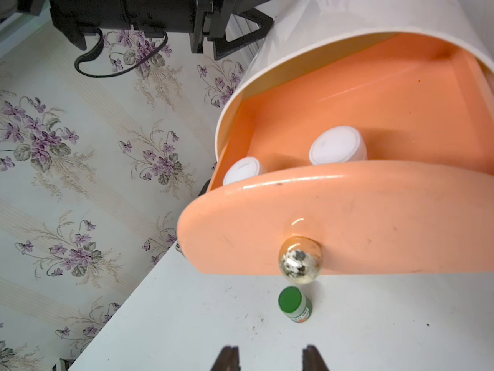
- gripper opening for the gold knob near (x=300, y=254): 21 millimetres
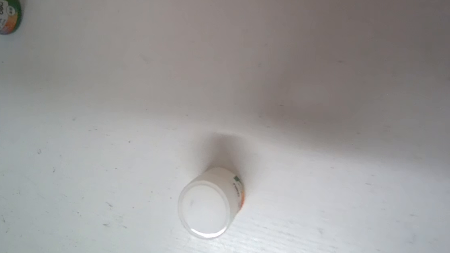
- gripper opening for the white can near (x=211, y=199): 32 millimetres
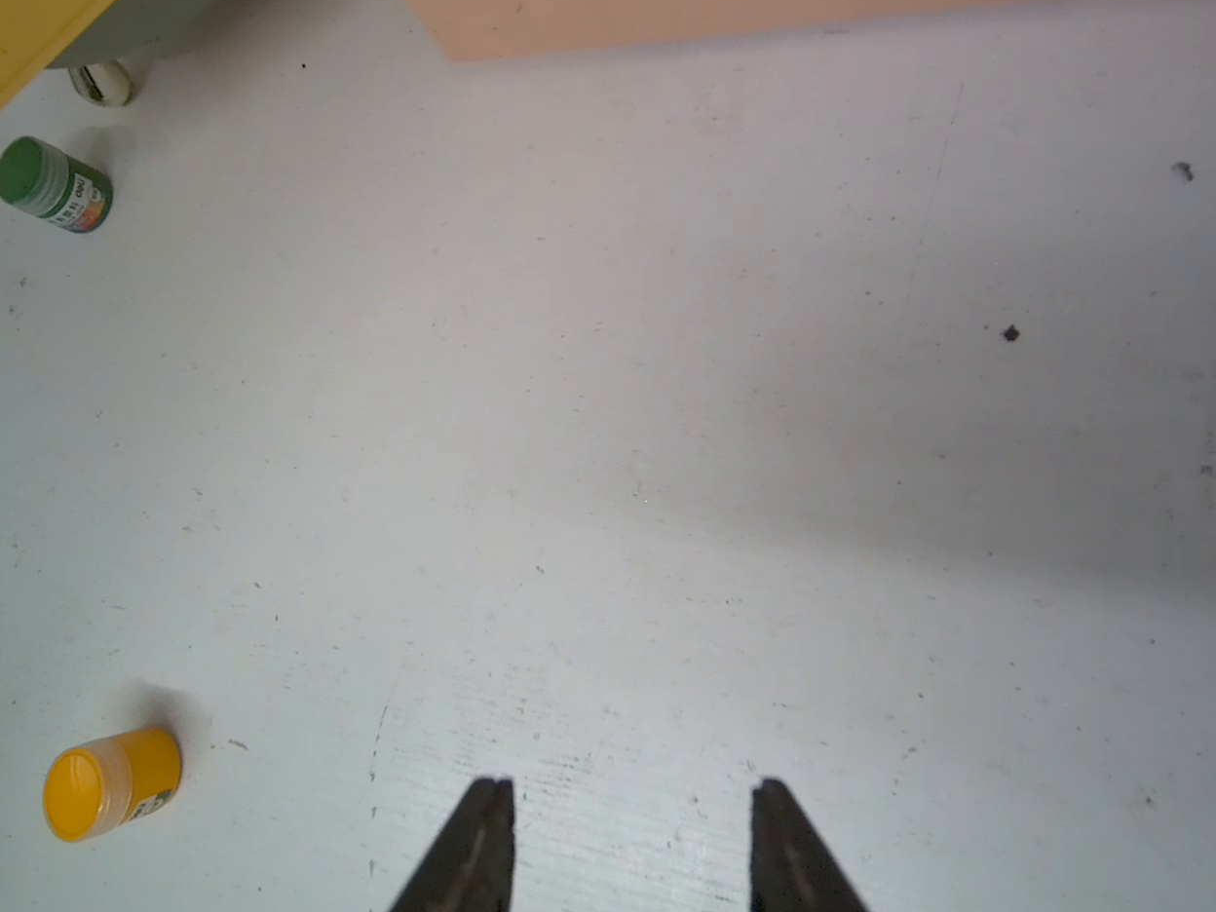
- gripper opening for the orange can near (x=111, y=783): 32 millimetres
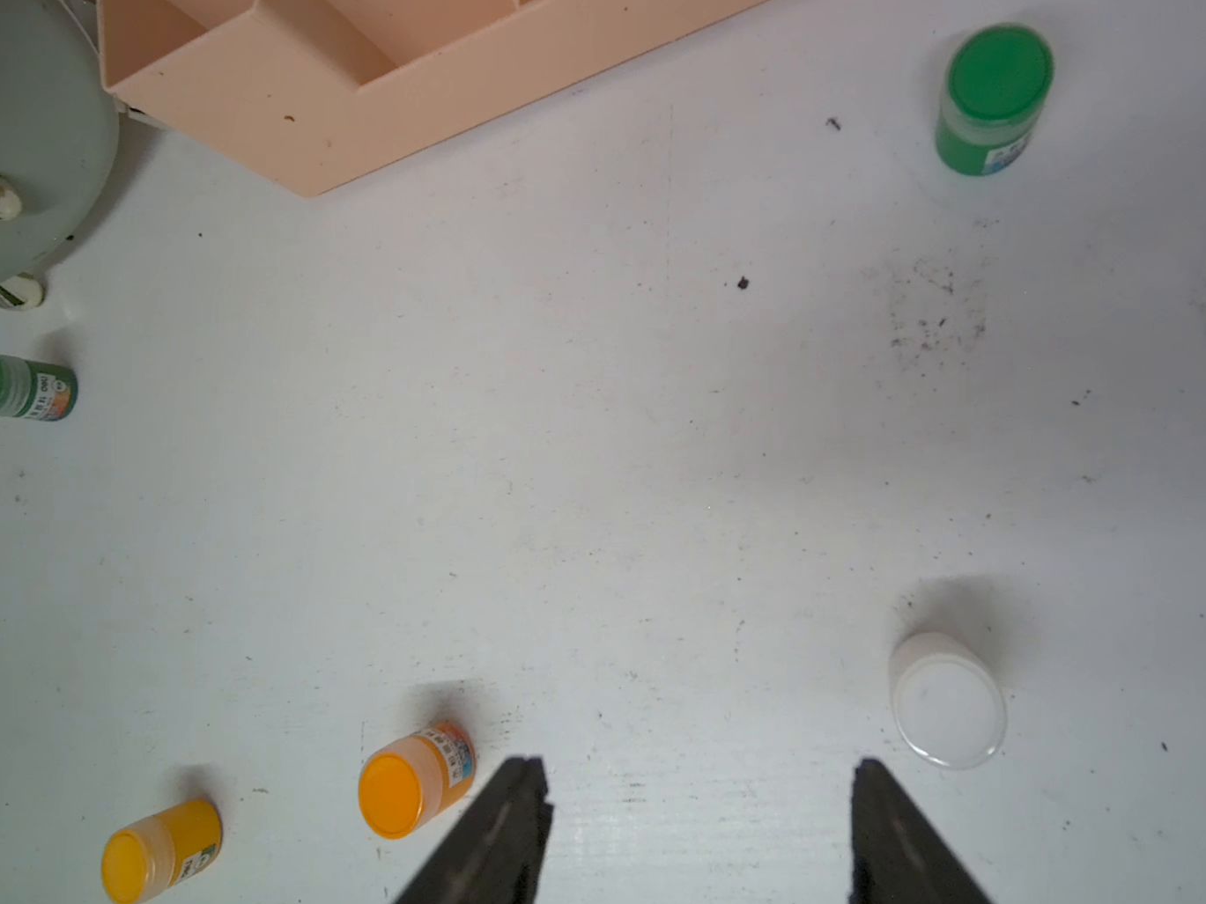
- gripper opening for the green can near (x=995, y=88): 32 millimetres
